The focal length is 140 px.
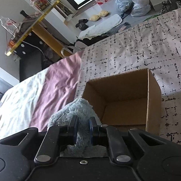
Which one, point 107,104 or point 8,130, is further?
point 8,130

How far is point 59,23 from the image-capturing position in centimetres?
158.3

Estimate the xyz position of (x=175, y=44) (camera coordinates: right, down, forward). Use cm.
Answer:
(24.7, -13.0, 32.0)

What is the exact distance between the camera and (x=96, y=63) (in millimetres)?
506

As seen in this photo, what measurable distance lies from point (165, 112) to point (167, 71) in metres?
0.111

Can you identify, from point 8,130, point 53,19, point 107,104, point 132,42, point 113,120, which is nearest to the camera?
point 113,120

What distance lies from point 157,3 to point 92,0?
193.6 cm

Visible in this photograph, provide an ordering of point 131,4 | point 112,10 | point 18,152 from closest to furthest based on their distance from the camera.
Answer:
point 18,152
point 131,4
point 112,10

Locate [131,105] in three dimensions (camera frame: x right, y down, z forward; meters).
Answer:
(0.096, 0.037, 0.309)

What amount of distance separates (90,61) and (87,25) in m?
1.616

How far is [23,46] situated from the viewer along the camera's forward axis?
119.8 centimetres

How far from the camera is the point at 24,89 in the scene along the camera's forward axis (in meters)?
0.848

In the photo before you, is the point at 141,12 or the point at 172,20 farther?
the point at 141,12

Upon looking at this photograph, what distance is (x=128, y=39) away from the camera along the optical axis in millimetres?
454

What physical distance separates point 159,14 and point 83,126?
4.280 feet

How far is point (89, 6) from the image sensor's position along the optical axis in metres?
2.436

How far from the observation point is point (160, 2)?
3.403 ft

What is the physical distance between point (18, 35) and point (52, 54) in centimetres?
76.3

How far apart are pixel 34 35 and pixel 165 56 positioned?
1.262 meters

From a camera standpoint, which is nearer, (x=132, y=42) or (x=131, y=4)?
(x=132, y=42)

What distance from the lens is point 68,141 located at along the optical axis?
3.50 inches

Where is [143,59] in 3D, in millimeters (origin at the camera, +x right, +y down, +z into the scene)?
(153, -86, 362)

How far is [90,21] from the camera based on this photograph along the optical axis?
6.358 ft
